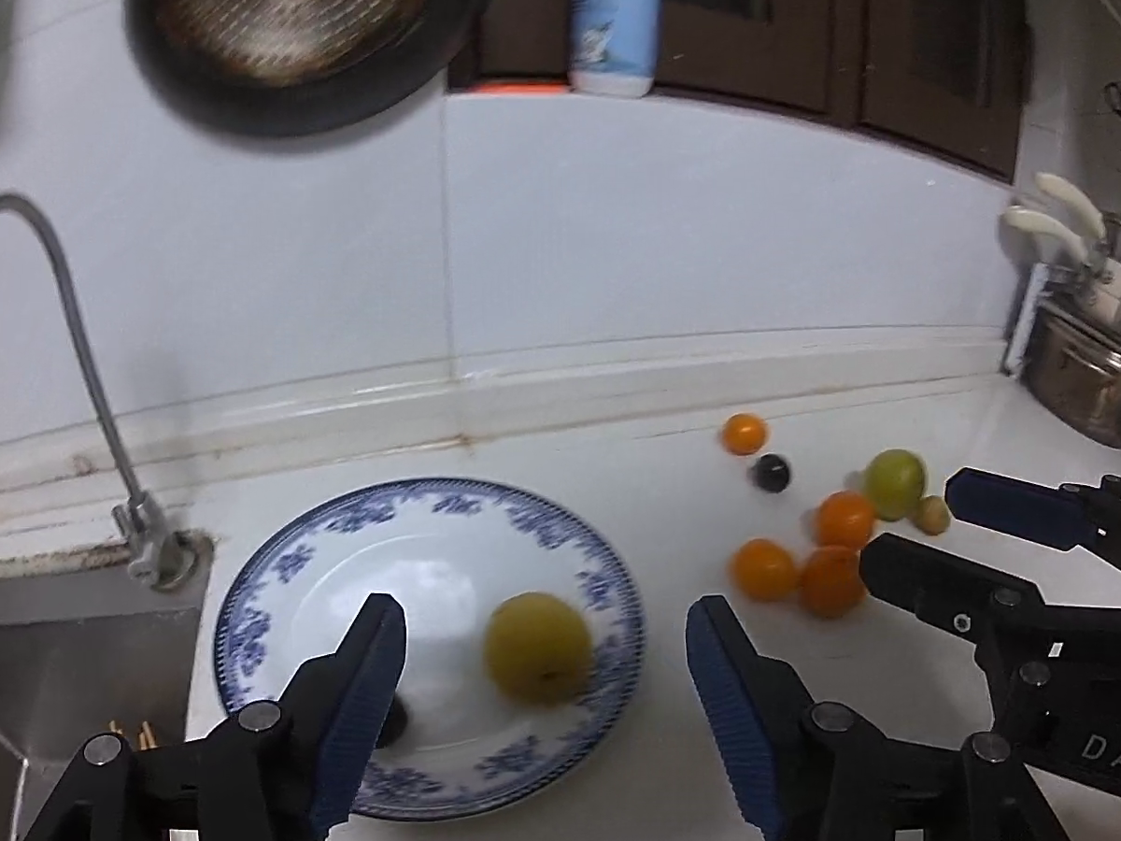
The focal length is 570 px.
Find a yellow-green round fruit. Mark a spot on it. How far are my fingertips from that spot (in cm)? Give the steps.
Where the fingertips would meet: pixel (544, 608), depth ≈ 13.1 cm
Yellow-green round fruit: pixel (539, 644), depth ≈ 22.8 cm
Ahead = object depth − fingertip depth = 22.8 − 13.1 = 9.7 cm
Right of the fingertips ≈ -0.2 cm
Down from the fingertips ≈ 4.1 cm
Straight-line distance = √(ahead² + right² + down²) = √(9.7² + (-0.2)² + 4.1²) = 10.5 cm
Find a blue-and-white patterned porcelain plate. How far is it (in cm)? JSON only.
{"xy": [450, 548], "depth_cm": 32.6}
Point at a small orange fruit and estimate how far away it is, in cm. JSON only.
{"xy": [830, 581], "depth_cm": 27.5}
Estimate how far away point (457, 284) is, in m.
0.37
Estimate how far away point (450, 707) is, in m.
0.24
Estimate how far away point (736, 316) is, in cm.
45.2
